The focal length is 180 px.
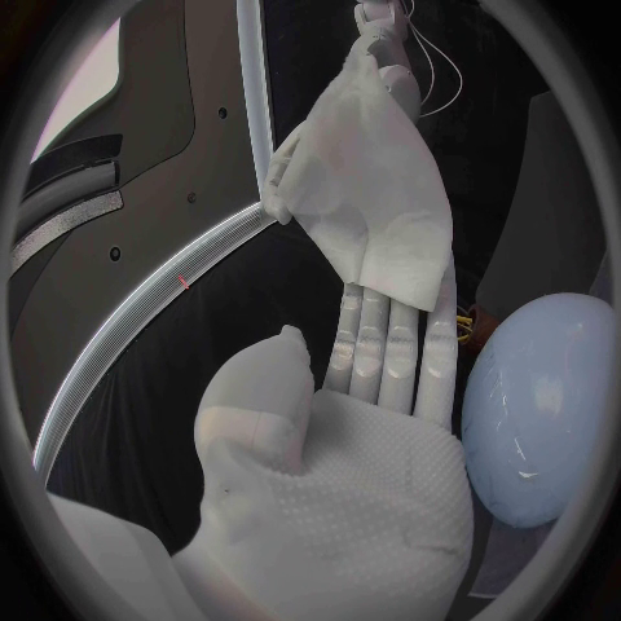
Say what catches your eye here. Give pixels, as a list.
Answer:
- mask (374, 194)
- balloon (537, 405)

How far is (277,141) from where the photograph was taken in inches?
45.86
